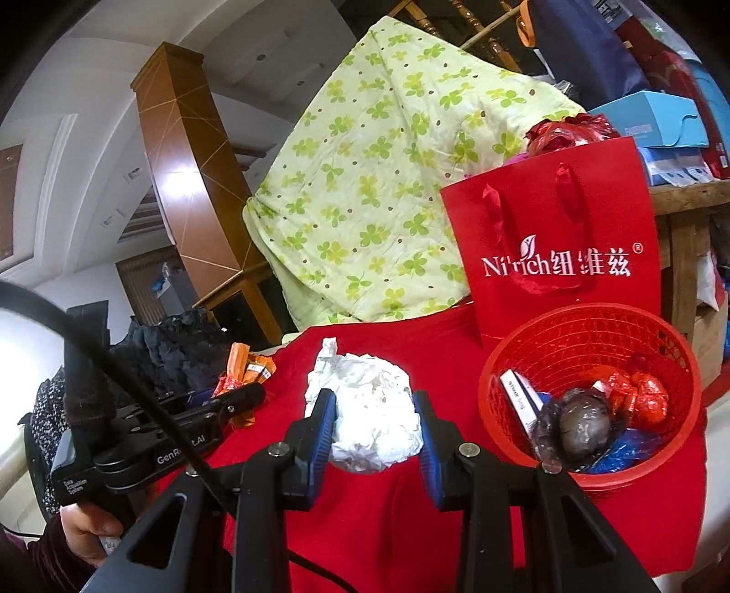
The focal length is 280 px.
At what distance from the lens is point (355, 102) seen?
961 mm

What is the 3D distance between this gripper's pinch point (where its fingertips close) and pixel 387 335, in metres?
0.749

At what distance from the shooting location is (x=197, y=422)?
0.129 m

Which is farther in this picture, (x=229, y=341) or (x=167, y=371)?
(x=229, y=341)

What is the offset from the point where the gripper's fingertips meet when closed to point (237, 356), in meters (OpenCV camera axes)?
(-0.111, -0.007, 0.083)

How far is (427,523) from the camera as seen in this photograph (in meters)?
0.260

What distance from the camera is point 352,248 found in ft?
3.807

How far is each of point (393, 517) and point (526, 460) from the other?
20.7 cm

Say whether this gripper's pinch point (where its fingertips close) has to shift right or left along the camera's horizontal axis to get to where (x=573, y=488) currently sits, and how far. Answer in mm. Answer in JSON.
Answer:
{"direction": "right", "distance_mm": 58}

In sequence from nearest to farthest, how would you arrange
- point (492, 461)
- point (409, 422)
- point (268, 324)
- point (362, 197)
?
point (492, 461)
point (409, 422)
point (362, 197)
point (268, 324)

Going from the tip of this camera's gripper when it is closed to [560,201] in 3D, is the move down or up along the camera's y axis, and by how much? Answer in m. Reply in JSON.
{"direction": "up", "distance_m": 0.187}

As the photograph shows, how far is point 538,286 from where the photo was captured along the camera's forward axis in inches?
14.11

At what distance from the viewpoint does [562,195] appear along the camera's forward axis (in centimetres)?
25.7

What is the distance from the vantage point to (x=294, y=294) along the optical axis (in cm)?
132.6

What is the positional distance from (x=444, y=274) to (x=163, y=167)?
1542mm

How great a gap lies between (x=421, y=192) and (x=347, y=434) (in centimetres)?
109.9

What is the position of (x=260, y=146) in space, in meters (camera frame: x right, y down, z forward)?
(-1.543, -2.475, 3.189)

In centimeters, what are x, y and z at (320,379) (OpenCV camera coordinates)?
(-2.2, 2.6, 12.3)

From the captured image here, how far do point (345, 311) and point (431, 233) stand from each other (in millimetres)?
471

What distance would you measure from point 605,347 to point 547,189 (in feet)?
0.699

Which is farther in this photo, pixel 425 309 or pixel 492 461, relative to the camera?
pixel 425 309

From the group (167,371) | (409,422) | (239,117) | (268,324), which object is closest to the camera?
(409,422)

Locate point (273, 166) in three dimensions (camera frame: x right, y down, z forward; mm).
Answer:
(-473, -766, 1175)

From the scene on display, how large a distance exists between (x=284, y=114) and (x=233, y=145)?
0.757 meters

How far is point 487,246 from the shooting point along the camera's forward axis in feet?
1.369

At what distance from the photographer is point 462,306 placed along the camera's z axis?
821 millimetres
